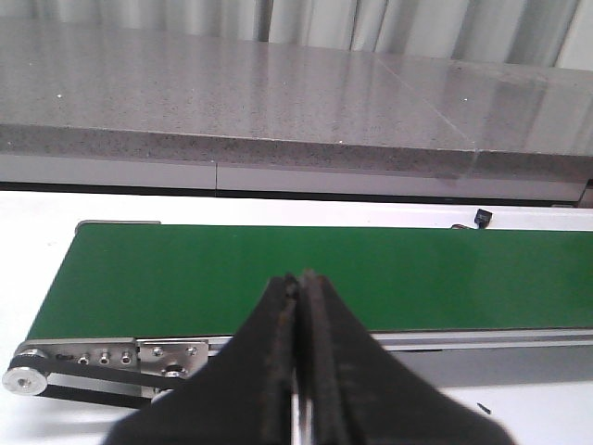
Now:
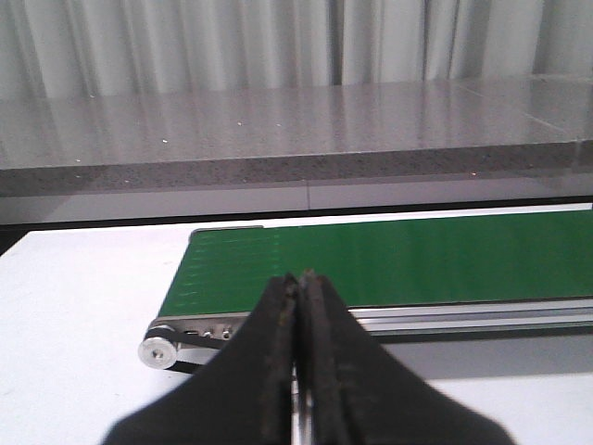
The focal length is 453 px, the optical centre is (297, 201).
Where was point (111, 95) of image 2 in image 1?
[2, 16]
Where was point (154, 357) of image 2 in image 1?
[20, 385]
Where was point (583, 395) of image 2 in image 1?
hidden
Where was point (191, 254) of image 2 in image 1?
[74, 255]
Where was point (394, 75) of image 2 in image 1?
[322, 39]
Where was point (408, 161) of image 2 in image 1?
[319, 154]
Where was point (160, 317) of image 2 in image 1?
[30, 340]
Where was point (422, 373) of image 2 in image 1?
hidden
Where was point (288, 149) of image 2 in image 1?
[199, 126]
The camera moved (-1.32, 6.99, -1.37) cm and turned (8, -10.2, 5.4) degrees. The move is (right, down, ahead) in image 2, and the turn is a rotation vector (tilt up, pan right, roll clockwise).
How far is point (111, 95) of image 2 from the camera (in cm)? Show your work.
Same point in image 1: (2, 16)
Lens distortion: small
Without the rotation = (2, 16) rotated by (-8, 10.2, -5.4) degrees = (104, 120)
Disparity in y = 120 − 95 = 25 px
Pixels from centre = 120 − 201 = -81 px
Depth = (focal length × move down − pixels from centre × move ahead) / disparity = (453 × 6.99 − (-81) × (-1.37)) / 25 = (3166.47 − 110.97) / 25 = 3055.5 / 25 = 122.2 cm
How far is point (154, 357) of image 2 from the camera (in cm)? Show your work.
Same point in image 1: (20, 385)
Lens distortion: small
Without the rotation = (20, 385) rotated by (-8, 10.2, -5.4) degrees = (126, 466)
Disparity in y = 466 − 357 = 109 px
Pixels from centre = 466 − 201 = 265 px
Depth = (focal length × move down − pixels from centre × move ahead) / disparity = (453 × 6.99 − 265 × (-1.37)) / 109 = (3166.47 − (-363.05)) / 109 = 3529.52 / 109 = 32.4 cm
